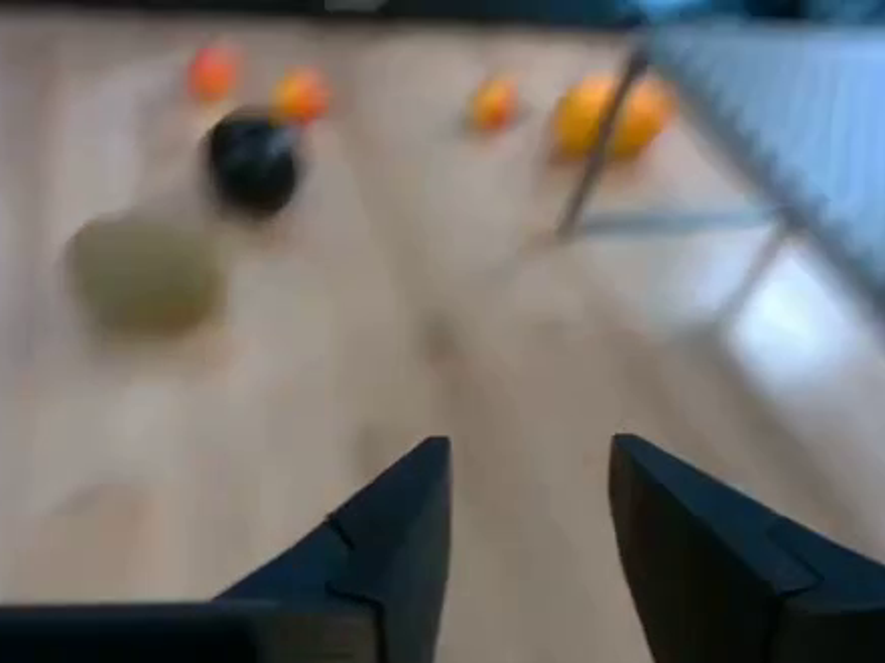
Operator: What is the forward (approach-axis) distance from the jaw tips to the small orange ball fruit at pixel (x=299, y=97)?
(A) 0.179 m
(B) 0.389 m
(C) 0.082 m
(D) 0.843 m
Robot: B
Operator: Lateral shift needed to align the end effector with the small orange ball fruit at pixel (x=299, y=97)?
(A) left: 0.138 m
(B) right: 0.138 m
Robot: A
